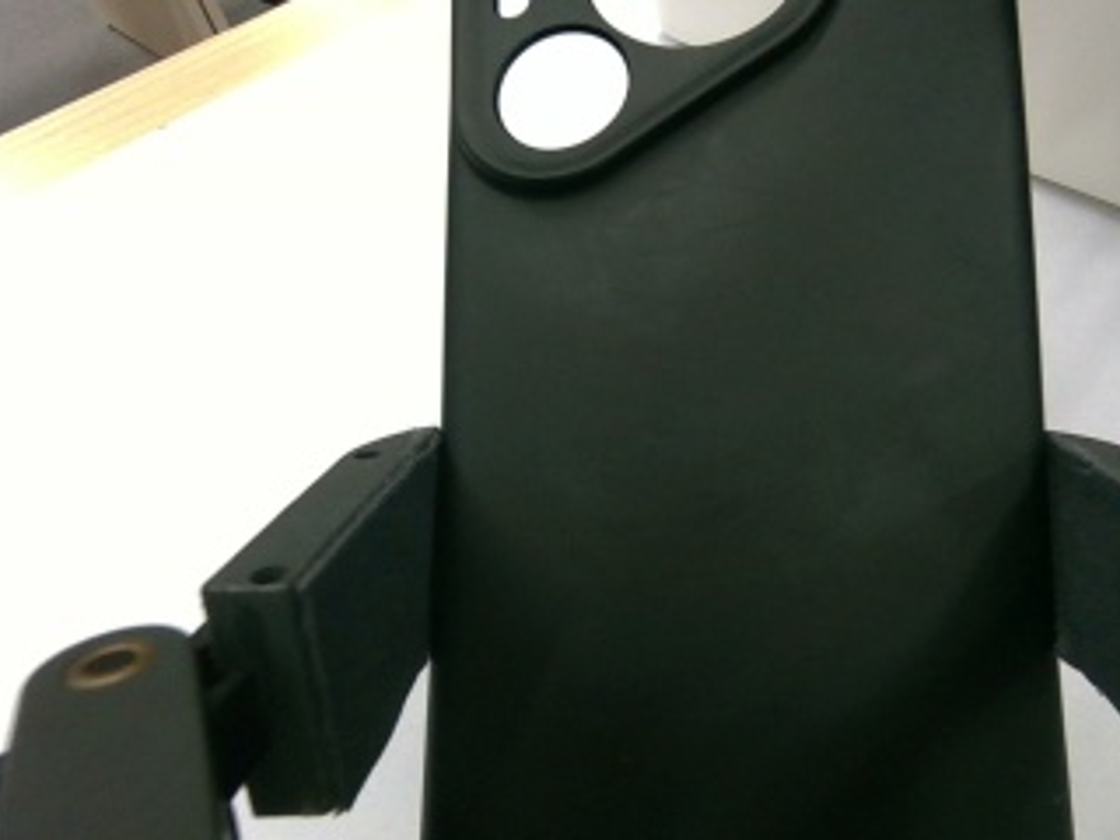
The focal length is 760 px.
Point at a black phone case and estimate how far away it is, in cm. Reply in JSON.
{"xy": [743, 659], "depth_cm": 8.7}
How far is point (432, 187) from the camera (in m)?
0.28
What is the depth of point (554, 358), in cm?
8.9
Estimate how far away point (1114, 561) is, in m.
0.08
